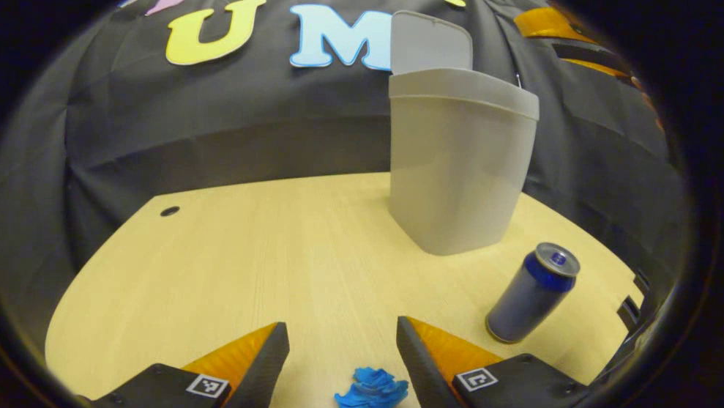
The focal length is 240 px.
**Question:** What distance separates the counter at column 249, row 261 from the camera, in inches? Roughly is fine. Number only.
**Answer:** 13

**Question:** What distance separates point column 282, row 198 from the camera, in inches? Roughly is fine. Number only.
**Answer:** 22

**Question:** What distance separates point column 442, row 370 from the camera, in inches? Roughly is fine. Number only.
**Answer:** 3

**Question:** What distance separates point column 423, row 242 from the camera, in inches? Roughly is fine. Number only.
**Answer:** 15

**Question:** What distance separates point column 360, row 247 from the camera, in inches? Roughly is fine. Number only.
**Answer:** 15

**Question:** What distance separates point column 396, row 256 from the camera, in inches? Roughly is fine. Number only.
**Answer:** 14

